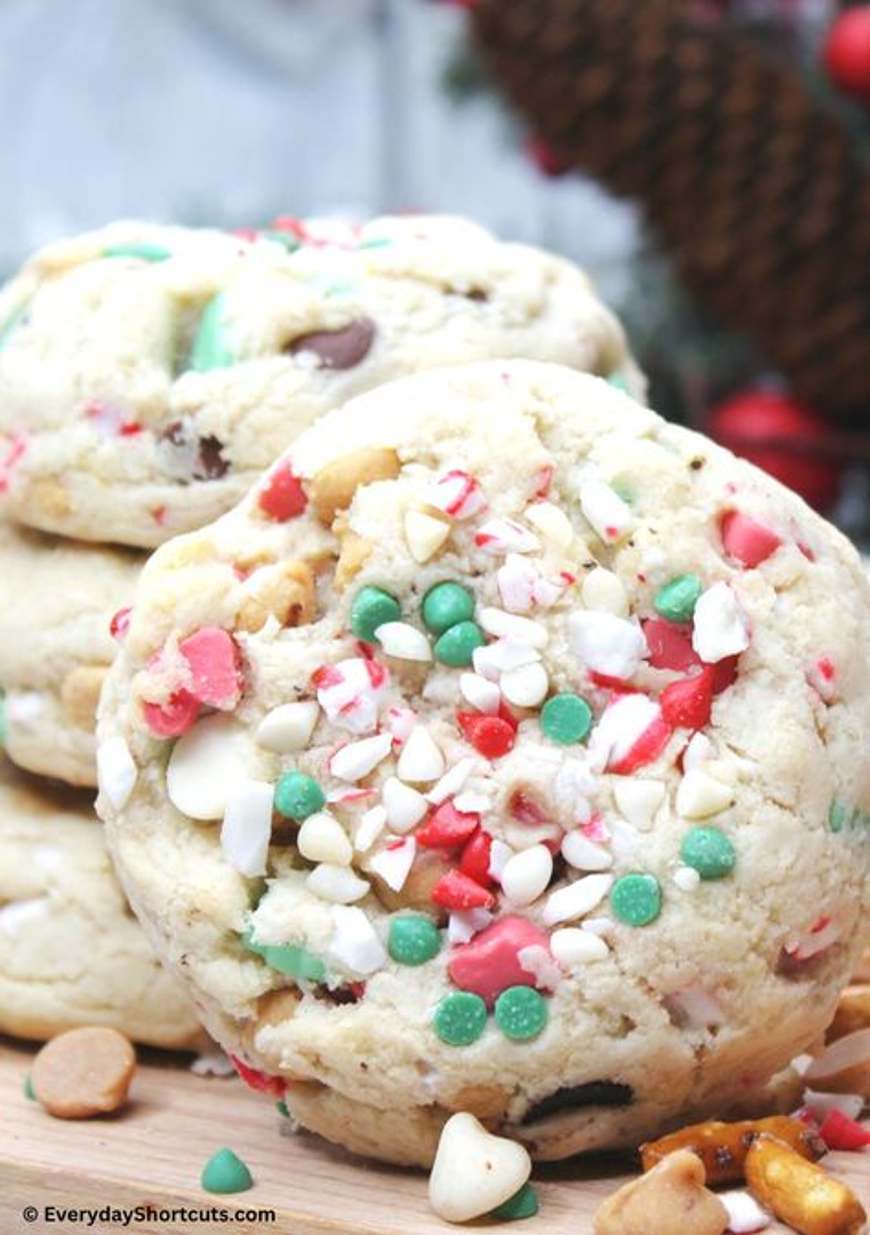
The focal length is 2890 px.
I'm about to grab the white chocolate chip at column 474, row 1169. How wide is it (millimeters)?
10 millimeters.
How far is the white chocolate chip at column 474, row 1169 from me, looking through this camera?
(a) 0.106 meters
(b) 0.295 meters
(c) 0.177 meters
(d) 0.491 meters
b
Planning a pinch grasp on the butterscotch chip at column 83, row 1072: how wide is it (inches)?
0.4 inches.
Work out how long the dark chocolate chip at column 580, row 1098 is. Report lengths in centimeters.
1.2 centimeters.
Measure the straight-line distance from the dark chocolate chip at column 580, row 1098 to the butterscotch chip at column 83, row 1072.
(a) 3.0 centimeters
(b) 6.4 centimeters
b
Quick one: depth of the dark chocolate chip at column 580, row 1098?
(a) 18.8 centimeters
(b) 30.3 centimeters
b
